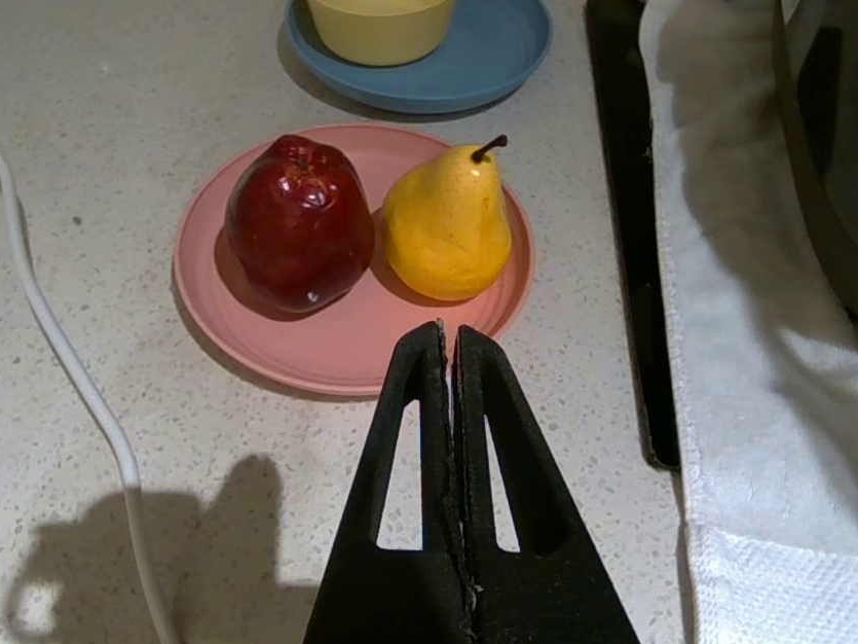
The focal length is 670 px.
To separate the red apple from the black strip by inserting the gripper between them, on which side of the red apple does it enter in the image, left or right?

right

Which side should I shove the black strip from, left or right, so it slides out of the frame across the closer side edge?

left

With pixel x growing to the right, is the x of the yellow pear minus the x of the red apple positive or negative?

positive

